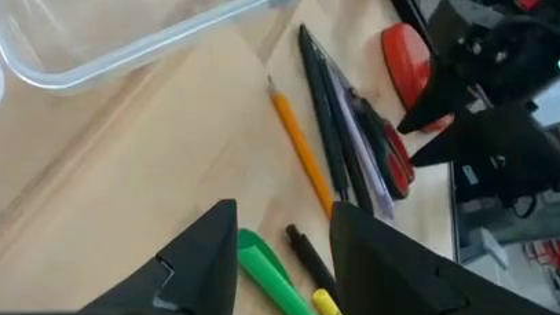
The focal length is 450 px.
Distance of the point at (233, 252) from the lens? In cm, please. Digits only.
8.9

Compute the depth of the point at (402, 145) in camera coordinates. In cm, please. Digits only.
46.2

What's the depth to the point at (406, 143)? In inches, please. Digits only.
19.9

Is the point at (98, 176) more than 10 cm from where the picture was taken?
yes

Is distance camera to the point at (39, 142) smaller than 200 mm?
yes

